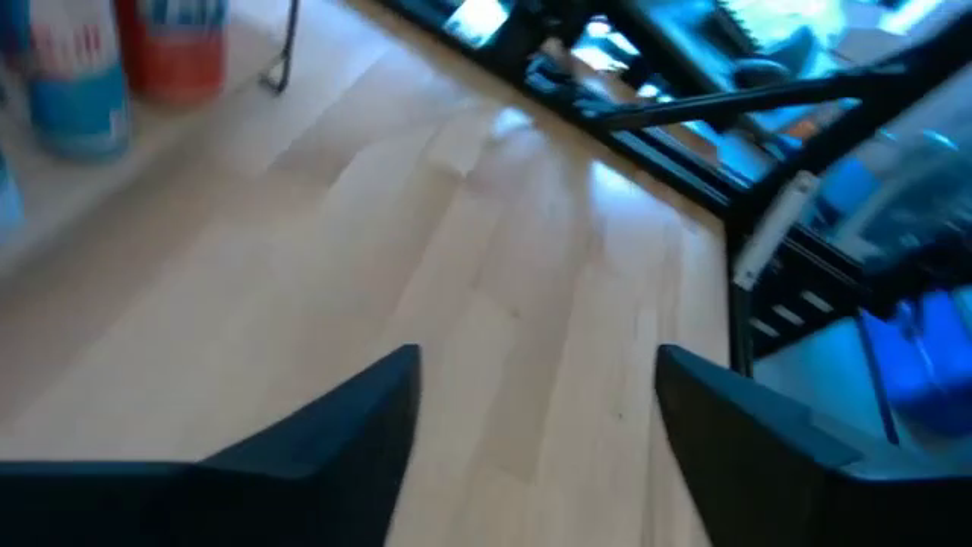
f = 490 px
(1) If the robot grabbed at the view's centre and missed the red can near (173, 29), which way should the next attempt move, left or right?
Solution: left
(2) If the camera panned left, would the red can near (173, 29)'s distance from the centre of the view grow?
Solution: no
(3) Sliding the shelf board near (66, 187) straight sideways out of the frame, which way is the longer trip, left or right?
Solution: right
